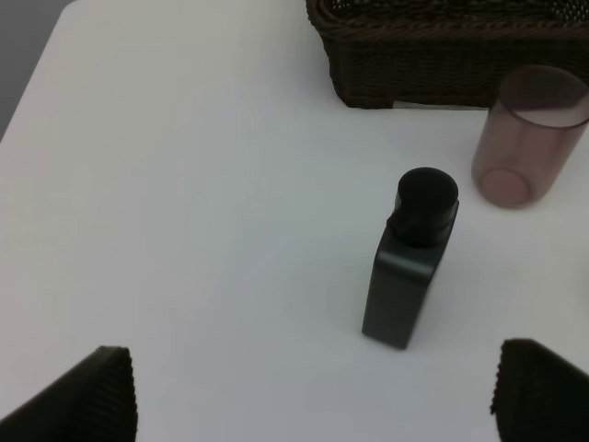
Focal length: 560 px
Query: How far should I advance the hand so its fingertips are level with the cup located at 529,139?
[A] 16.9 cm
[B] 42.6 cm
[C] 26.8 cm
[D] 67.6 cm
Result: [C]
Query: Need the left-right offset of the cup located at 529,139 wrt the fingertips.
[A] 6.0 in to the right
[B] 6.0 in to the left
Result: [A]
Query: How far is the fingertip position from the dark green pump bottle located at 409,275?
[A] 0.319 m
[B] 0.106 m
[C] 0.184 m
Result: [C]
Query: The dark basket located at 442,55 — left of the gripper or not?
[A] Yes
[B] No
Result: [B]
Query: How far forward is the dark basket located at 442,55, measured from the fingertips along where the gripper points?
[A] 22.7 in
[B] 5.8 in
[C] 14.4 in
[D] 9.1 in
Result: [C]
